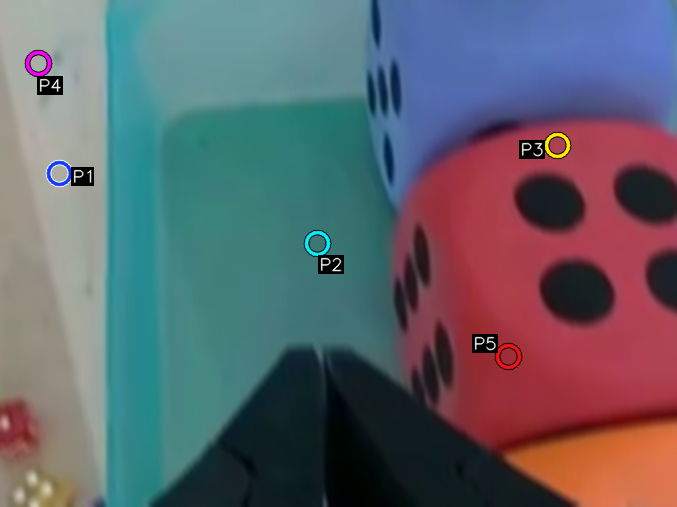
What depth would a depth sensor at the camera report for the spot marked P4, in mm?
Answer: Around 312 mm
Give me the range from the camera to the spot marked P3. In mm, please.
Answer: Around 206 mm
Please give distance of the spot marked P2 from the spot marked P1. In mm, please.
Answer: Around 106 mm
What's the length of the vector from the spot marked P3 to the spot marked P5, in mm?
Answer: Around 60 mm
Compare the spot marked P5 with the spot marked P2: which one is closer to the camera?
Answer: The spot marked P5
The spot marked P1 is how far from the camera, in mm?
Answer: Around 288 mm
